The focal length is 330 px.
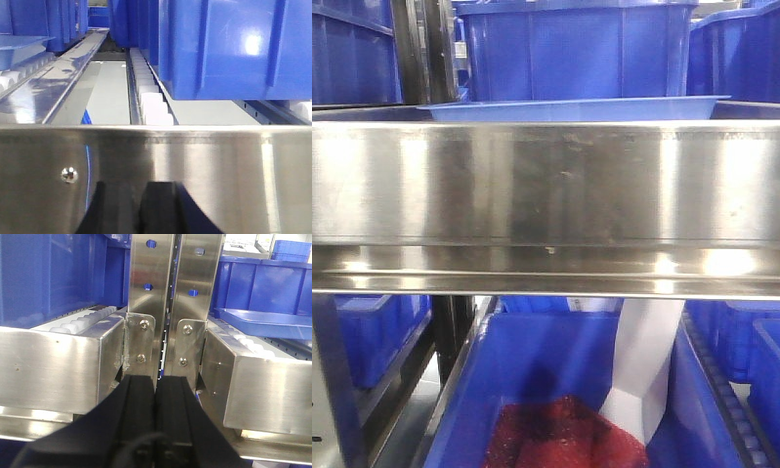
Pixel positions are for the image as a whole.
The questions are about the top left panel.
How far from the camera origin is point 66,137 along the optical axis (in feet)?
0.590

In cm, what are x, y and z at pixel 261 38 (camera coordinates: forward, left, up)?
(29.0, -9.0, 6.8)

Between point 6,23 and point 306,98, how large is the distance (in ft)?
1.658

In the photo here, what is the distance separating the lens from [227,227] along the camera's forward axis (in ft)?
0.654

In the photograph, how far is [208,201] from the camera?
195 mm

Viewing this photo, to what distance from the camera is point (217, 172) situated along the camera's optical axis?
0.635ft

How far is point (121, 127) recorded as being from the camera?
183 mm

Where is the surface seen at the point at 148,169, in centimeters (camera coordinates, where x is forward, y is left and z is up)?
(18.9, 0.4, -3.0)

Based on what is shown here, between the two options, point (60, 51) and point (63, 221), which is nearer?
point (63, 221)

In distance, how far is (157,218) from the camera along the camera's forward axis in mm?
92

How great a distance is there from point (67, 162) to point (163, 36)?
17.3 centimetres

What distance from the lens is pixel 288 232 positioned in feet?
0.660

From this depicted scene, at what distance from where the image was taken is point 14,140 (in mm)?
178

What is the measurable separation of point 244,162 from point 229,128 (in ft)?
0.072

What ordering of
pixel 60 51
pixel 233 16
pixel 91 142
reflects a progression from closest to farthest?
pixel 91 142, pixel 233 16, pixel 60 51

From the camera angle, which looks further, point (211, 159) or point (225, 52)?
point (225, 52)
